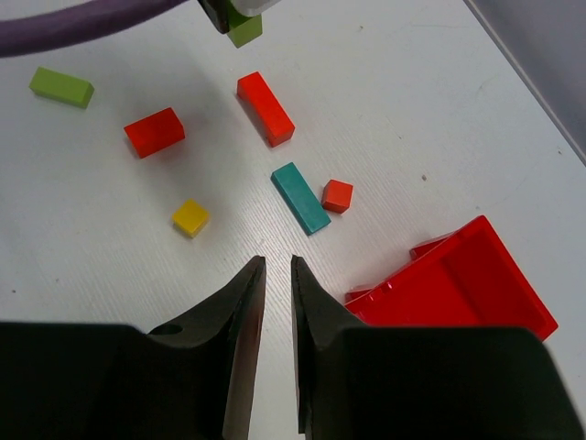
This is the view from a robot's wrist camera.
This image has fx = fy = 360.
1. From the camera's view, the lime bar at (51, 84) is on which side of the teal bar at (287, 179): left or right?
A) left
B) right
A
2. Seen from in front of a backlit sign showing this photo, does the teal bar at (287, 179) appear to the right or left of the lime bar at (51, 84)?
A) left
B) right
B
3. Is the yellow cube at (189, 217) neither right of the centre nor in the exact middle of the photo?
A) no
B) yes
B
